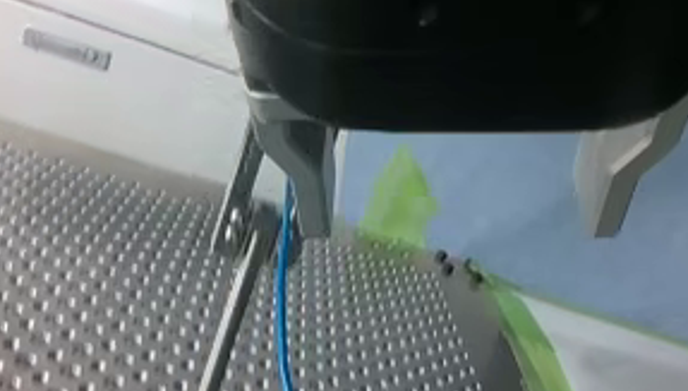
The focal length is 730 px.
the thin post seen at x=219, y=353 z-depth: 0.28 m
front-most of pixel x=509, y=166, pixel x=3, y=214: pixel x=3, y=214
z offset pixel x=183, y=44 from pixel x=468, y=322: 0.55 m
